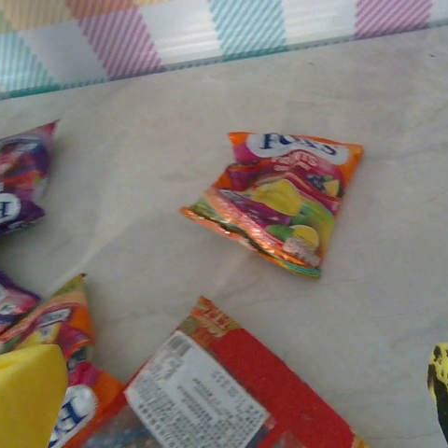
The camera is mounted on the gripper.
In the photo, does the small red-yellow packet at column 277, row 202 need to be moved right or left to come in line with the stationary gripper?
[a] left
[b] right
a
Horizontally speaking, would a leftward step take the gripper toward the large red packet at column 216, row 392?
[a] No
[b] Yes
b
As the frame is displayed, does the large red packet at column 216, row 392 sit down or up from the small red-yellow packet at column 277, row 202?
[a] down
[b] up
a
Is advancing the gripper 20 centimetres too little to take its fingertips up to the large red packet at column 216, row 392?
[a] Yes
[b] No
b
